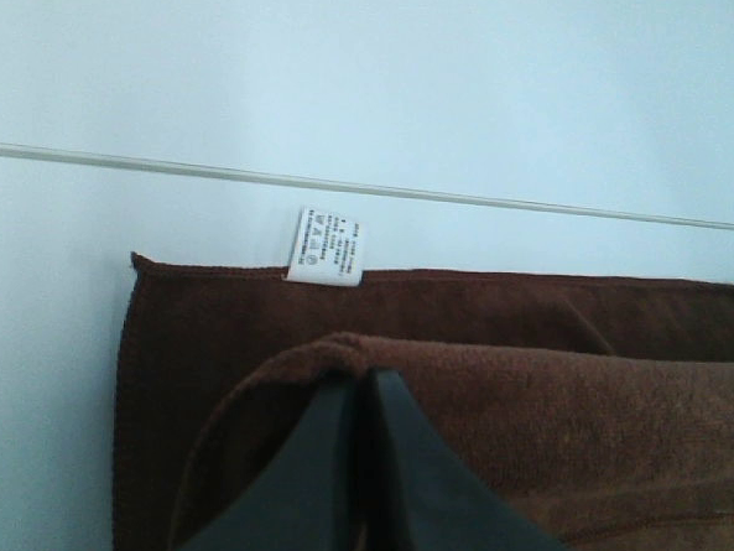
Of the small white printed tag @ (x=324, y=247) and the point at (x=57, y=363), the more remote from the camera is the small white printed tag @ (x=324, y=247).
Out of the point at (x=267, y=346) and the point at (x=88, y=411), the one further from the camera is the point at (x=267, y=346).
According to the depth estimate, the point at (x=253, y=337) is 8.1 in from the camera.
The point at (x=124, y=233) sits 8.0 in from the camera.
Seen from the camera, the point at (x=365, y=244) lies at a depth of 9.5 in.
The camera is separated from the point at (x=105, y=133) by 8.3 in.
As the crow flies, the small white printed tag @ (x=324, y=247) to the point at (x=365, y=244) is 0.7 in.
